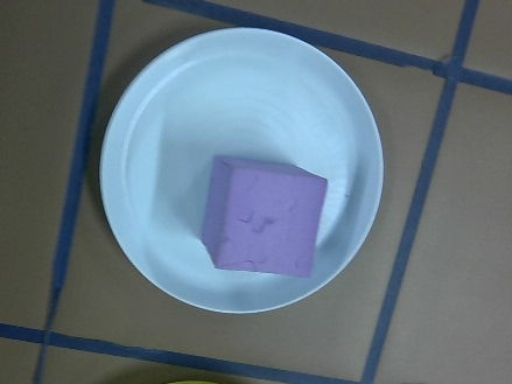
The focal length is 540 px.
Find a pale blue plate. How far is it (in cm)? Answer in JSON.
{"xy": [153, 123], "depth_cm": 35.4}
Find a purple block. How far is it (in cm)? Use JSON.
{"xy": [262, 217], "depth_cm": 31.1}
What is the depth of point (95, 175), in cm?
36.1
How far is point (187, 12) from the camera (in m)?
0.35
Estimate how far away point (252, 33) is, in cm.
34.3
